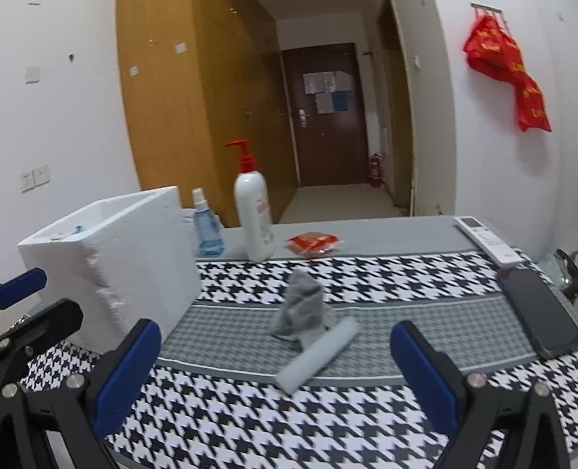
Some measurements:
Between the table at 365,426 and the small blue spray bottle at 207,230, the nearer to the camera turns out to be the table.
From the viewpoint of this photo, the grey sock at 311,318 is 0.263 meters away.
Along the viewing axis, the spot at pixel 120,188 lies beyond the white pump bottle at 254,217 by 1.017 meters.
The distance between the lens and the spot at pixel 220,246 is 0.516 meters.
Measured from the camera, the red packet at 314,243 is 0.446 meters away.
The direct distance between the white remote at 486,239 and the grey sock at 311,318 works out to 0.346 meters.
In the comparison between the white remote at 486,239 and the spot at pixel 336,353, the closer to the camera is the spot at pixel 336,353.
